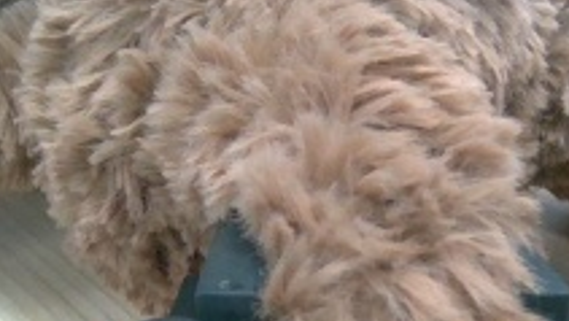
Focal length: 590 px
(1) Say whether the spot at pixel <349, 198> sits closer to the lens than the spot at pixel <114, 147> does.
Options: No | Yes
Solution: Yes
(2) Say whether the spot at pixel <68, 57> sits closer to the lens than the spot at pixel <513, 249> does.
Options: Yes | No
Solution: No
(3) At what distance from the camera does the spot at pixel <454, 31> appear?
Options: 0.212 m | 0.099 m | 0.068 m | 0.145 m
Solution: 0.099 m
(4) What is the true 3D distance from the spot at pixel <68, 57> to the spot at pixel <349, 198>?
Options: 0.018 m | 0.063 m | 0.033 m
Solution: 0.063 m
